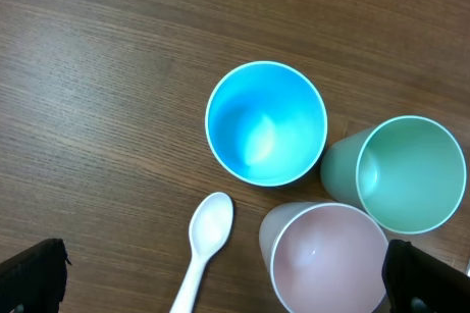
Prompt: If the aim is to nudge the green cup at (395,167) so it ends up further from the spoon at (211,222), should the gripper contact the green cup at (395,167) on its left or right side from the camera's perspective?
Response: left

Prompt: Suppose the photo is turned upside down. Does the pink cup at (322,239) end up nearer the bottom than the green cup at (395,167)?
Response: no

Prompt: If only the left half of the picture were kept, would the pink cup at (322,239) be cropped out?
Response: yes

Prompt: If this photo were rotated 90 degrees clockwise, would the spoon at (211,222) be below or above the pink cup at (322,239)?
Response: above

